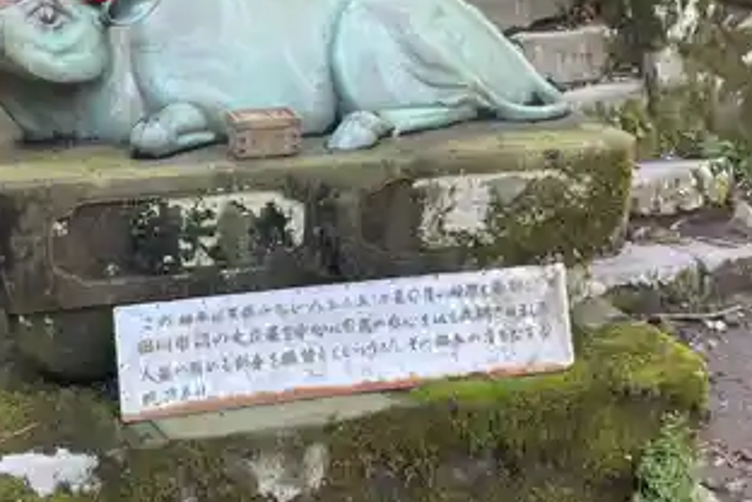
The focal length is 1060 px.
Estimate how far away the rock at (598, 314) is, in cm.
285.5
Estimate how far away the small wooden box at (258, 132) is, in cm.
243.9
